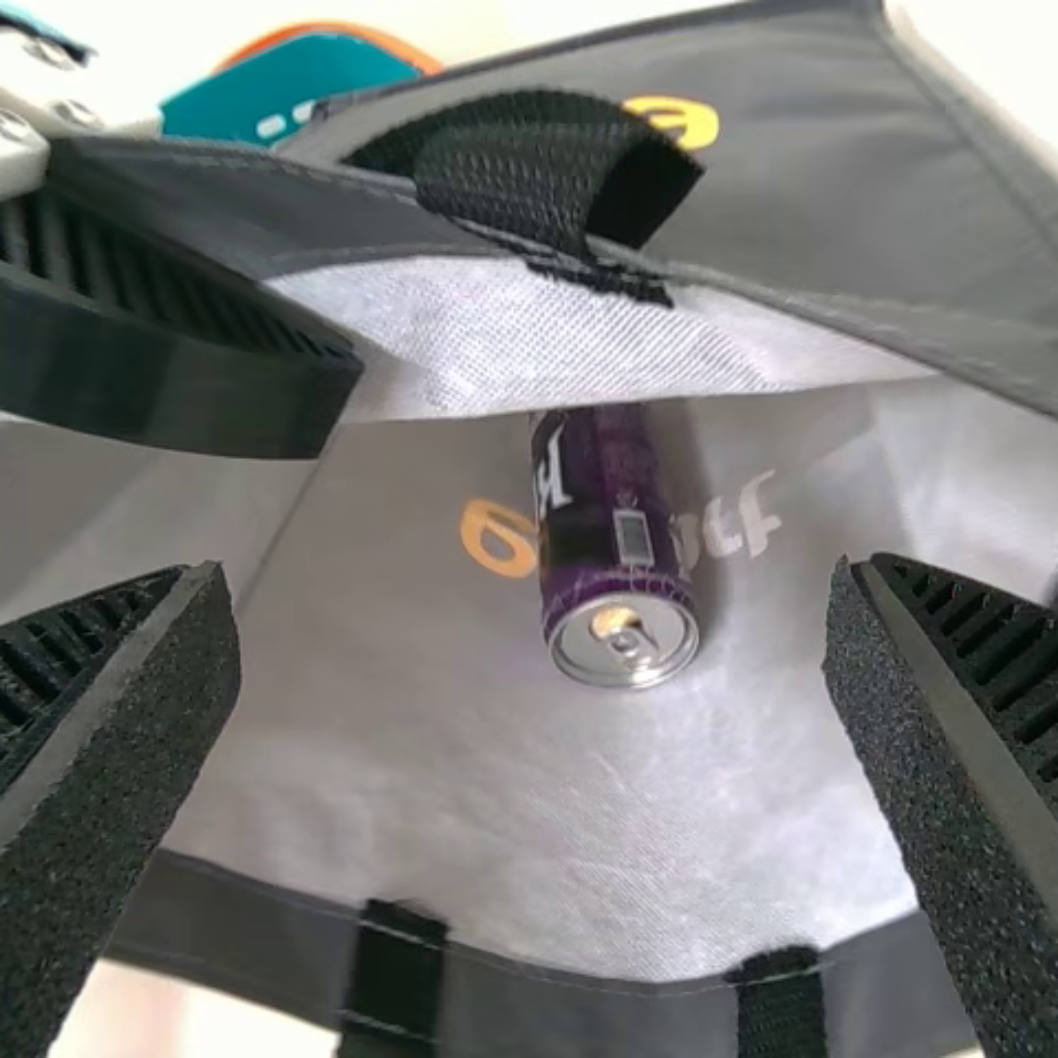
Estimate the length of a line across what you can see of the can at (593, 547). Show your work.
Actual size: about 5.1 cm
Edges: (539, 552), (675, 542)
Apparent size = sqrt((675 - 539)^2 + (552 - 542)^2) = 136 px
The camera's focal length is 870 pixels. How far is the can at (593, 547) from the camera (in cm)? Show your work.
Depth = focal length * actual size / apparent size = 870 * 5.1 / 136 = 32.6 cm
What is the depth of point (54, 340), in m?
0.128
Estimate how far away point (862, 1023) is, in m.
0.203
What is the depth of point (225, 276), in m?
0.157
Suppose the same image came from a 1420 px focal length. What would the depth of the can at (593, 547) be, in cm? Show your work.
Depth = focal length * actual size / apparent size = 1420 * 5.1 / 136 = 53.2 cm
